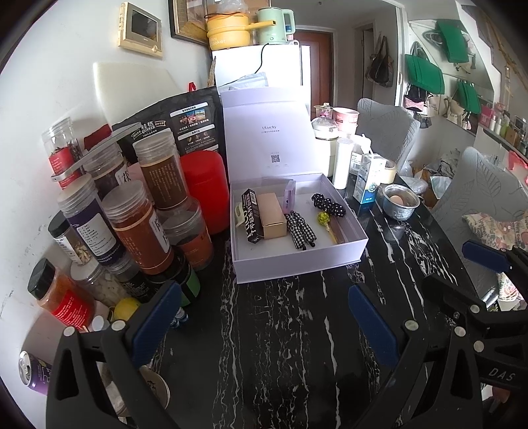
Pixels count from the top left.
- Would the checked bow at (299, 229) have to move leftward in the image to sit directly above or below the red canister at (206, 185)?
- Yes
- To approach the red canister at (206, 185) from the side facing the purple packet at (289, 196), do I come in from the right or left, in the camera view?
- Right
